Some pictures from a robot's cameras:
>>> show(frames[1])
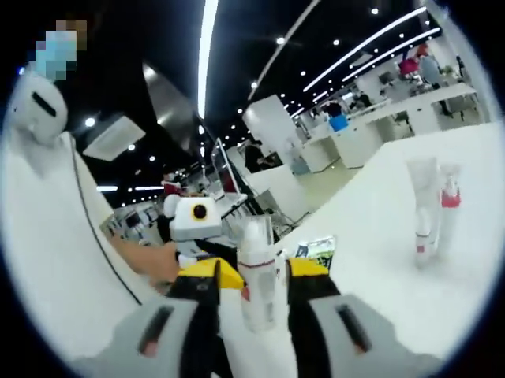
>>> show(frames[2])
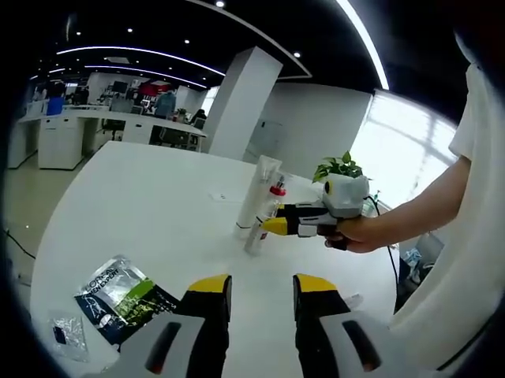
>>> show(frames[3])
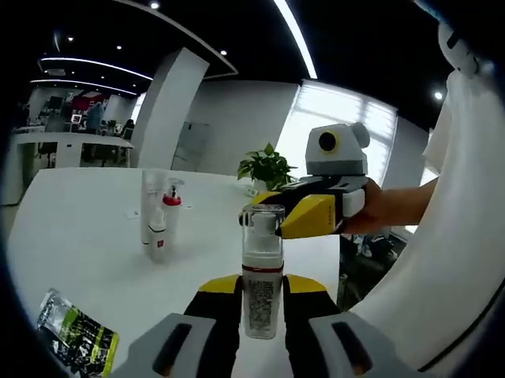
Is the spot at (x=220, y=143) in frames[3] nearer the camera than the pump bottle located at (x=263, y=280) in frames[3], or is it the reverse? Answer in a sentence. It's the pump bottle located at (x=263, y=280) in frames[3].
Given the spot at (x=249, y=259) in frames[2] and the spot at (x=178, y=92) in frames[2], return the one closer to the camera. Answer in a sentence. The spot at (x=249, y=259) in frames[2] is closer.
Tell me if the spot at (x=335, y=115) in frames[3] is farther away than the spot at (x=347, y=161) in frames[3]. yes
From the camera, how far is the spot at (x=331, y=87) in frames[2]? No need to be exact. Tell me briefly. Looks like 2351 mm.
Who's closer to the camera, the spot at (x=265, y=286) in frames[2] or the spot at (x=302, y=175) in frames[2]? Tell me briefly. Closer: the spot at (x=265, y=286) in frames[2]
